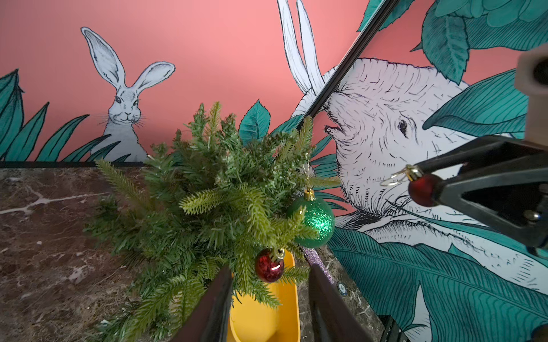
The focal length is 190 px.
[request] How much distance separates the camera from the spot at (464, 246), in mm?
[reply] 548 millimeters
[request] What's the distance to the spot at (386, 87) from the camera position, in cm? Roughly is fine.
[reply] 68 centimeters
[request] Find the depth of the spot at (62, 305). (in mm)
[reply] 302 millimeters
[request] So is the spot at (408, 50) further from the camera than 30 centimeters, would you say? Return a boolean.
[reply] True
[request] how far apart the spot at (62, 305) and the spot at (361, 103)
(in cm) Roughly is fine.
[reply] 92 centimeters
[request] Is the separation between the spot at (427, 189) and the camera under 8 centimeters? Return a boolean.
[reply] False
